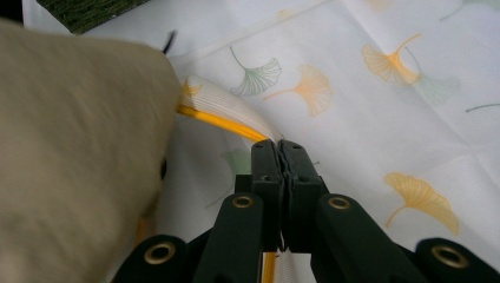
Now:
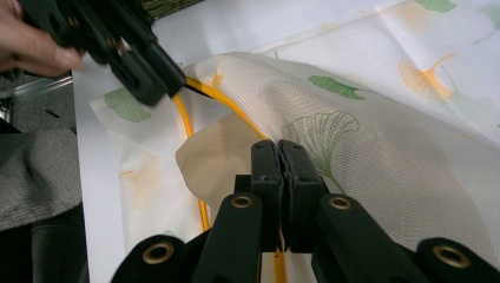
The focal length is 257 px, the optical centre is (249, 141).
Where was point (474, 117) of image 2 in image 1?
[443, 101]
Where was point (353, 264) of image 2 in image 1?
on the gripper
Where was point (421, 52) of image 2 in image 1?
[385, 34]
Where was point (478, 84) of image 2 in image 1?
[445, 64]
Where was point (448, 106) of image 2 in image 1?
[415, 91]
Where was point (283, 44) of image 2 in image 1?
[239, 37]
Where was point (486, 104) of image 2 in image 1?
[455, 86]
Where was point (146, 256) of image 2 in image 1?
on the gripper
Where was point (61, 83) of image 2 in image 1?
hidden
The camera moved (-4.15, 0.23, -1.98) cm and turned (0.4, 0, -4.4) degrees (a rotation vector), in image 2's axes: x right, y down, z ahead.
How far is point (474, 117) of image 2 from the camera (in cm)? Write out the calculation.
Same point in image 1: (443, 101)
Lens distortion: small
Without the rotation = (443, 101) rotated by (-0.4, 0, 4.4) degrees = (445, 118)
Parallax in x = 445 - 474 = -29 px
Pixels from centre = 445 - 249 = 196 px
Depth = (focal length * move right - pixels from centre * move ahead) / parallax = (257 * (-4.15) - 196 * (-1.98)) / (-29) = (-1066.55 - (-388.08)) / (-29) = -678.47 / (-29) = 23.4 cm
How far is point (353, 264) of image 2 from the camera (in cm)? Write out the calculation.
Same point in image 1: it moves with the camera, so can't triangulate
Estimated depth ≈ 5.1 cm
